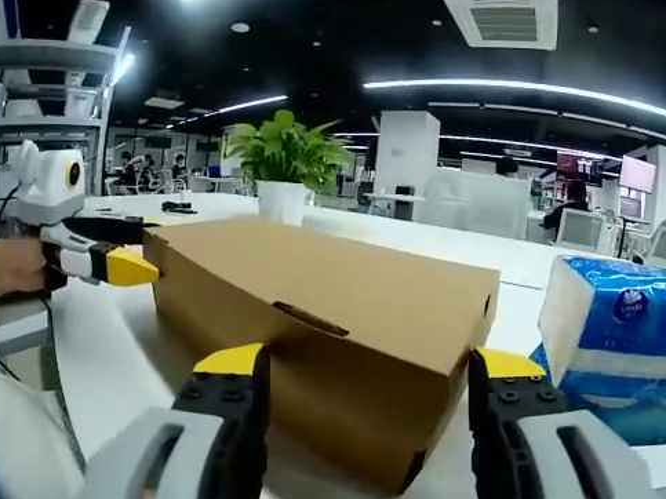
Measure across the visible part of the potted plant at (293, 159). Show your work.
True size ≈ 26.3 cm
Edge pixels: (255, 181), (333, 138)
Size in pixels = √((333 − 255)² + (181 − 138)²) = 89 px
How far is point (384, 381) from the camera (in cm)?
8.7
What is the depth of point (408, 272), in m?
0.174
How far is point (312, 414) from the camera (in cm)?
11.0
